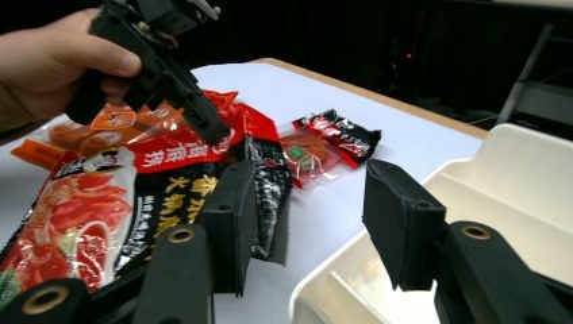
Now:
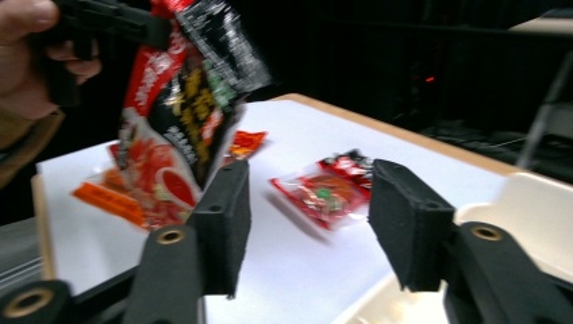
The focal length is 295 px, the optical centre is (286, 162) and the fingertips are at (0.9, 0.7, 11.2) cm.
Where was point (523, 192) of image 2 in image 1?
[505, 144]
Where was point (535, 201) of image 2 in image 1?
[517, 154]
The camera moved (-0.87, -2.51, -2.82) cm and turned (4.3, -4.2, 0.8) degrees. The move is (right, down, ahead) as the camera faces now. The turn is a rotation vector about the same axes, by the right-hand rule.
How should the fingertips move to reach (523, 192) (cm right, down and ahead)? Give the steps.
Match in image 1: (505, 144)
Lens distortion: small
Without the rotation = (505, 144) rotated by (-4.3, 4.2, -0.8) degrees = (540, 162)
Shift in y = 162 − 192 = -30 px
Pixels from centre = 162 − 162 = 0 px
Depth = (focal length × move down − pixels from centre × move ahead) / shift = (295 × (-2.51) − 0 × (-2.82)) / (-30) = (-740.45 − 0) / (-30) = -740.45 / (-30) = 24.7 cm
Right of the camera ≈ 20.1 cm
Down from the camera ≈ 2.6 cm
Offset = (right, down, depth) − fingertips = (20.1, 2.6, 24.7) − (0.9, 0.7, 11.2) = (19.2, 1.9, 13.5) cm
Between the fingers? no
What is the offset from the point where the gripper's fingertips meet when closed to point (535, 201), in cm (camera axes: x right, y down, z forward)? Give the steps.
Match in image 1: (517, 154)
Lens distortion: small
Without the rotation = (517, 154) rotated by (-4.3, 4.2, -0.8) degrees = (554, 173)
Shift in y = 173 − 201 = -28 px
Pixels from centre = 173 − 162 = 11 px
Depth = (focal length × move down − pixels from centre × move ahead) / shift = (295 × (-2.51) − 11 × (-2.82)) / (-28) = (-740.45 − (-31.02)) / (-28) = -709.43 / (-28) = 25.3 cm
Right of the camera ≈ 21.7 cm
Down from the camera ≈ 3.5 cm
Offset = (right, down, depth) − fingertips = (21.7, 3.5, 25.3) − (0.9, 0.7, 11.2) = (20.8, 2.8, 14.1) cm
Between the fingers? no
